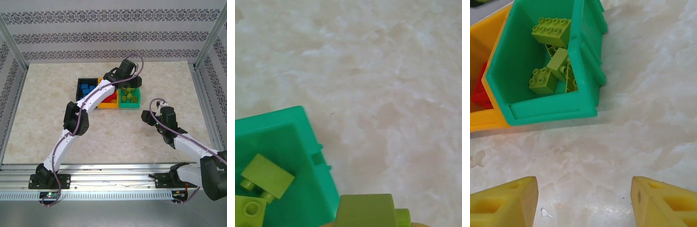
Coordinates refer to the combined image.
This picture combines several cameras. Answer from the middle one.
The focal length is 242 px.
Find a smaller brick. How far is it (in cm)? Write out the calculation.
Pixel: (268, 176)
Opposite edges: (247, 166), (284, 193)
Span in the image = sqrt((284 - 247)^2 + (193 - 166)^2) = 46 px
Real span: about 3.2 cm
Distance = focal length * real span / span in the image = 242 * 3.2 / 46 = 16.8 cm
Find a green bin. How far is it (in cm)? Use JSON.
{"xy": [297, 129], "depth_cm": 14.4}
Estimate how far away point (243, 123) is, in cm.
13.1
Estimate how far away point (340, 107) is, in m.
0.249
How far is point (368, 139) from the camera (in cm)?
25.5
